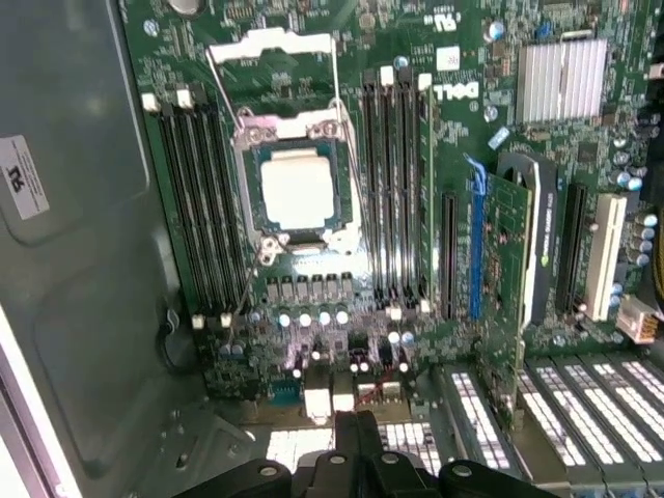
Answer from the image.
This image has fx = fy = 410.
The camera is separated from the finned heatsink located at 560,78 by 8.9 in.
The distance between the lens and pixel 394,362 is 11.9 in.
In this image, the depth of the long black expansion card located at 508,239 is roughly 8.6 in.
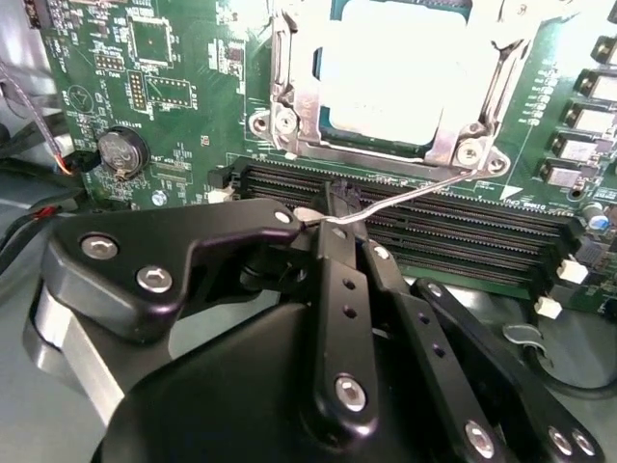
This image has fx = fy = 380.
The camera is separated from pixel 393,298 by 3.9 in.
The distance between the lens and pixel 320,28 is 5.0 in.
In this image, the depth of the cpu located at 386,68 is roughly 5.0 in.
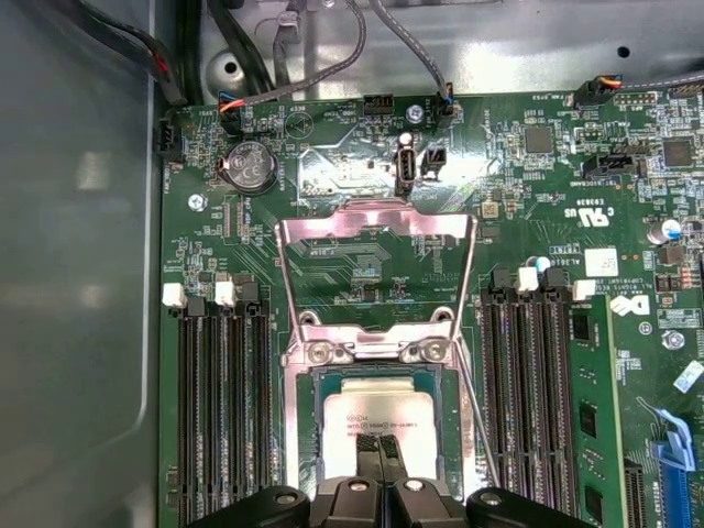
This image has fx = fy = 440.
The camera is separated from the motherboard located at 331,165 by 7.3 in.
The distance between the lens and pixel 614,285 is 7.0 in.
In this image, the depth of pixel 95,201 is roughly 5.7 in.
